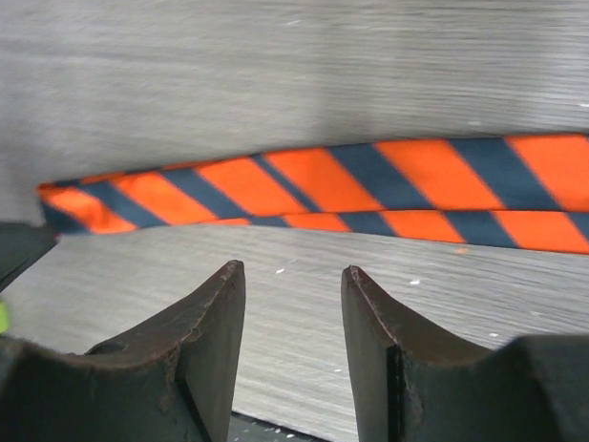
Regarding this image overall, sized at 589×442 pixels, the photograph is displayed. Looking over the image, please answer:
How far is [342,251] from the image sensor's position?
229 mm

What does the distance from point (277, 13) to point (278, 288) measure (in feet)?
0.491

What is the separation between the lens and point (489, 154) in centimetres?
18.6

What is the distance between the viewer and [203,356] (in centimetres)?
8.1

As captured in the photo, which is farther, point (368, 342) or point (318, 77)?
point (318, 77)

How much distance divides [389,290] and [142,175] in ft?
0.504

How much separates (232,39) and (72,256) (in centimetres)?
19.1

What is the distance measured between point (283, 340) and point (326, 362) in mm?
29

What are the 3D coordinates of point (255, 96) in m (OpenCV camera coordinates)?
(-0.021, -0.065, 0.218)

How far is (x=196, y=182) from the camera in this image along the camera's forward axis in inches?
8.98

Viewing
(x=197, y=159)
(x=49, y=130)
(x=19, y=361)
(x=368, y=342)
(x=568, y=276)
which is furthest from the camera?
(x=49, y=130)

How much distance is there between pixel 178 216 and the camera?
23.9cm

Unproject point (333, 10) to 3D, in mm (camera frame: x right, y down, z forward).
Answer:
(18, -99, 194)

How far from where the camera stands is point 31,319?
1.081 ft

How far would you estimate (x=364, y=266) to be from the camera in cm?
22.8

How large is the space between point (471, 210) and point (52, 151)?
257 mm

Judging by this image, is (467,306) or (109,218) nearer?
(467,306)

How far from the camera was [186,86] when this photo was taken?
8.98 inches

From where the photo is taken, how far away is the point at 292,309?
0.822ft

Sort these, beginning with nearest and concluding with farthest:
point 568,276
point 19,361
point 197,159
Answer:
point 19,361
point 568,276
point 197,159

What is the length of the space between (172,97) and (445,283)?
0.593 feet

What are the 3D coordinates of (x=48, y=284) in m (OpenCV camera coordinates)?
(-0.185, 0.047, 0.311)

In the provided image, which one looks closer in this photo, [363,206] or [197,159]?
[363,206]
